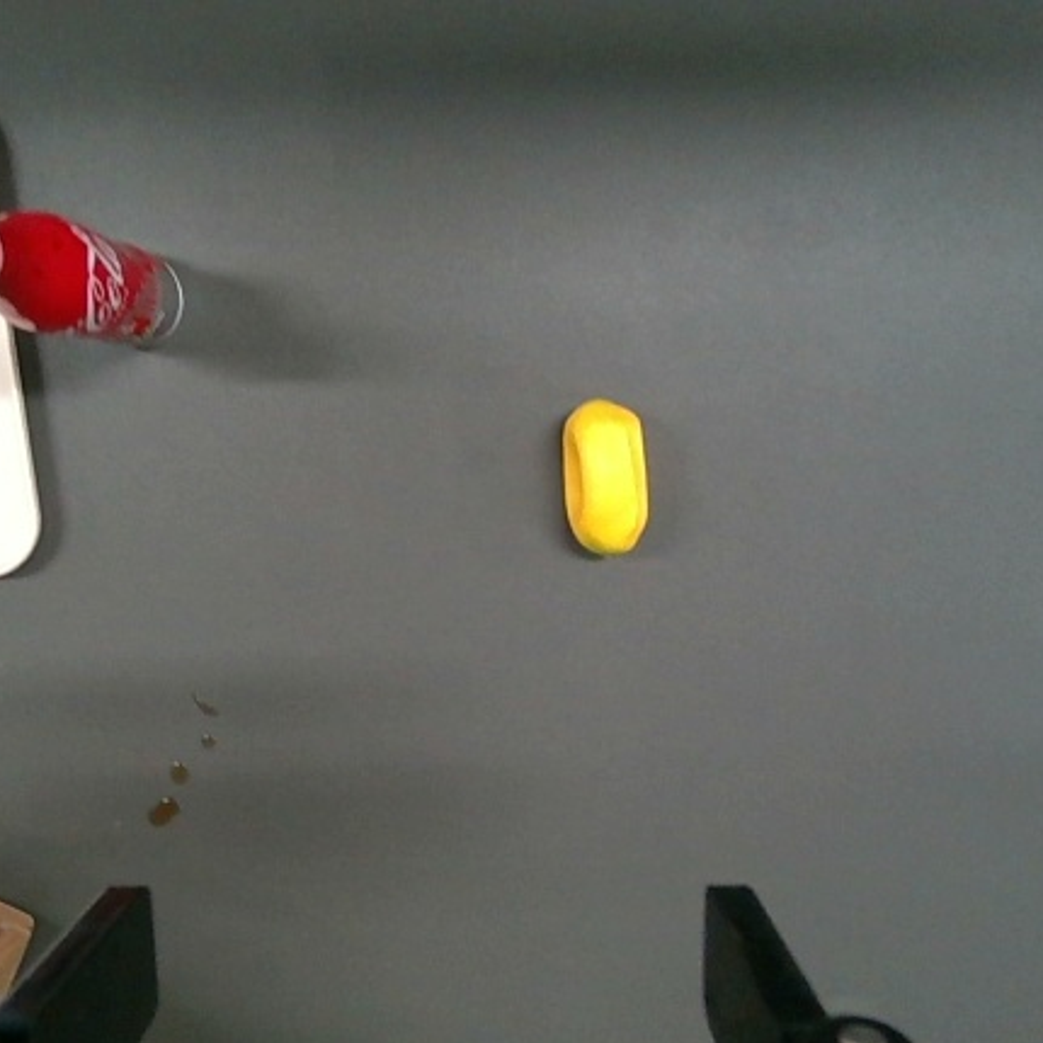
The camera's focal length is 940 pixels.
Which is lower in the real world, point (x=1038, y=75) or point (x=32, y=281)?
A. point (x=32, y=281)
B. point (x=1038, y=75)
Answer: B. point (x=1038, y=75)
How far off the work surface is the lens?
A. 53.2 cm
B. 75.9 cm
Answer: A. 53.2 cm
